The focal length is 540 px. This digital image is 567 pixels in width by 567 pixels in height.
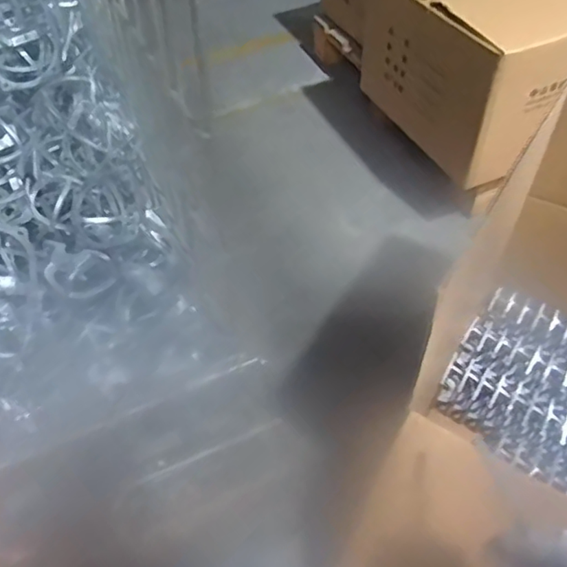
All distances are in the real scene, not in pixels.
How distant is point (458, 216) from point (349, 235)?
0.245 meters

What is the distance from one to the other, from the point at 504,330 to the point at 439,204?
41.1 cm

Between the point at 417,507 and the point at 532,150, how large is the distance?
0.516 metres

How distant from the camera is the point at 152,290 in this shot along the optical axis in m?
0.606

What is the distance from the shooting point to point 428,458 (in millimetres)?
593

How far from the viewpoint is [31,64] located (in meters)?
0.611

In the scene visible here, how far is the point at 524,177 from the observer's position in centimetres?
81.0

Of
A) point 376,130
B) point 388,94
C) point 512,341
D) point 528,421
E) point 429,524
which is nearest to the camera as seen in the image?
point 429,524

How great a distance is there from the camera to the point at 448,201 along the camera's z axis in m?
1.230

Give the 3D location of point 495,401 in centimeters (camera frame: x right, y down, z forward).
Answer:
(32.6, 17.9, 85.4)

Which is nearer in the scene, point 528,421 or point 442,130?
point 528,421

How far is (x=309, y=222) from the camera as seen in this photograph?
1.189 metres

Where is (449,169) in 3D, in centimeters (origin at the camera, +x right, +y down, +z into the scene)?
(33.9, -23.6, 109.8)

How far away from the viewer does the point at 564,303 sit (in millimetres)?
916

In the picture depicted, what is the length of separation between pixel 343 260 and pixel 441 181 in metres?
0.298

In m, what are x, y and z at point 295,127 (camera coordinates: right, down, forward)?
(0.033, -0.429, 1.437)

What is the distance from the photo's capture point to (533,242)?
87.6 centimetres

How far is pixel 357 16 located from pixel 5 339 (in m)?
1.222

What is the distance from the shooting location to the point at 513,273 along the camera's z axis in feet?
3.064

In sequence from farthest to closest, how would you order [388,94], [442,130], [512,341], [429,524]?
[388,94] > [442,130] > [512,341] > [429,524]

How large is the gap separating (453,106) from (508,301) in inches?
14.49

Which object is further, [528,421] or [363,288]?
[363,288]

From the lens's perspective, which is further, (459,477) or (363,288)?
(363,288)
